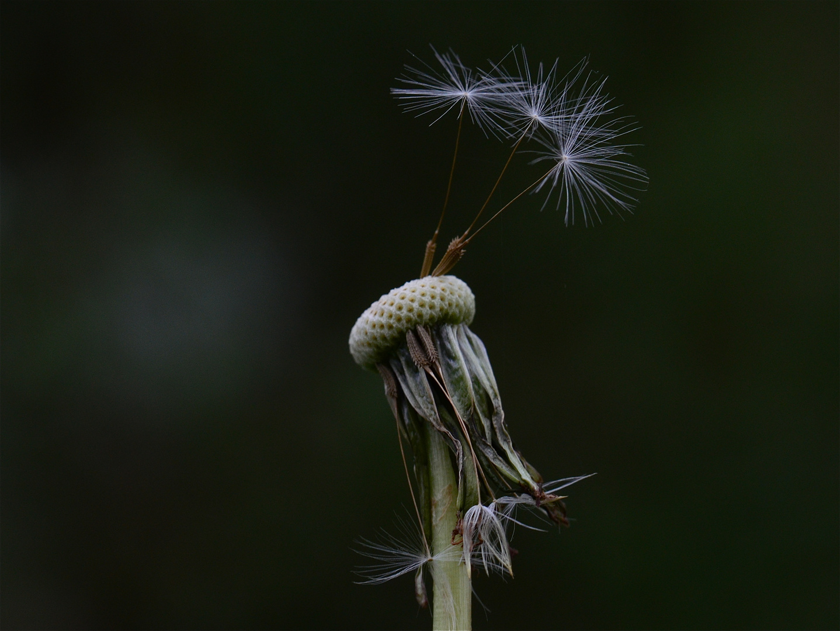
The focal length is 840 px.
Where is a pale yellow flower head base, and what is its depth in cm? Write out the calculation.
Location: (408, 316)
Endpoints: (349, 345), (467, 285)
Apparent size = sqrt((467 - 349)**2 + (345 - 285)**2) = 132 px
Physical size ~ 1.0 cm
Distance = focal length * physical size / apparent size = 840 * 1.0 / 132 = 6.4 cm
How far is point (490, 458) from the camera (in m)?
0.064
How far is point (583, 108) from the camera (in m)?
0.073
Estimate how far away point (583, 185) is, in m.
0.077
